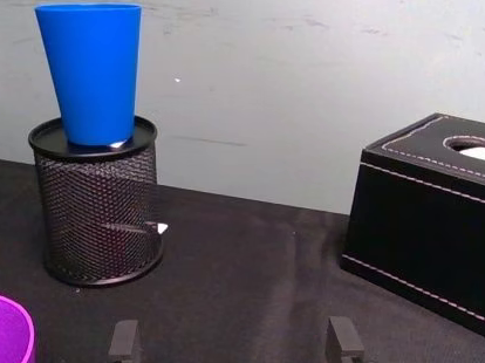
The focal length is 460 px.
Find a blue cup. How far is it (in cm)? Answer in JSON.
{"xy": [91, 39], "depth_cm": 25.6}
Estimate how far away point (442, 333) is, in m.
0.279
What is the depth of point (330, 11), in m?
0.586
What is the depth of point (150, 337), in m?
0.271
